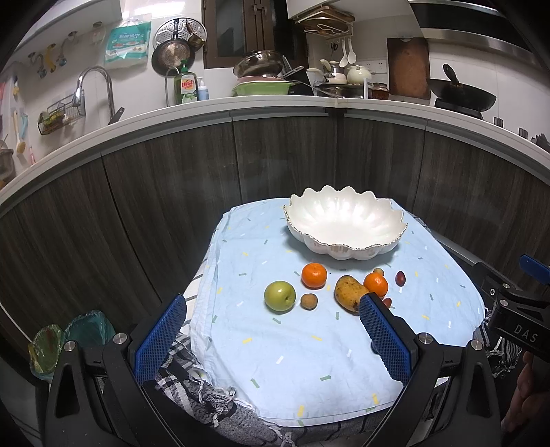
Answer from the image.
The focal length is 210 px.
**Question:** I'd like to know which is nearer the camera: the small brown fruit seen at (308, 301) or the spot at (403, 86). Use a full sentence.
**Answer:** When the small brown fruit seen at (308, 301) and the spot at (403, 86) are compared by distance to the camera, the closer is the small brown fruit seen at (308, 301).

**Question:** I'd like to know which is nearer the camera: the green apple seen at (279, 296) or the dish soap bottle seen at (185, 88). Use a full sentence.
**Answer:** When the green apple seen at (279, 296) and the dish soap bottle seen at (185, 88) are compared by distance to the camera, the closer is the green apple.

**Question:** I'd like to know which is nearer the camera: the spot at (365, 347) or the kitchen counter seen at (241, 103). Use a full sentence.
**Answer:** When the spot at (365, 347) and the kitchen counter seen at (241, 103) are compared by distance to the camera, the closer is the spot at (365, 347).

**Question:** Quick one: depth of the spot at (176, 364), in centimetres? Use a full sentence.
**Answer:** The spot at (176, 364) lies at roughly 19.0 centimetres from the camera.

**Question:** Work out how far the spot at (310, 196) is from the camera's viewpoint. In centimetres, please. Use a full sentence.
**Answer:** The distance from the camera to the spot at (310, 196) is 55.2 centimetres.

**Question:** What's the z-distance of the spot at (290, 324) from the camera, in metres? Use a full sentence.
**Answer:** Looking through the camera, the spot at (290, 324) is about 0.295 metres away.

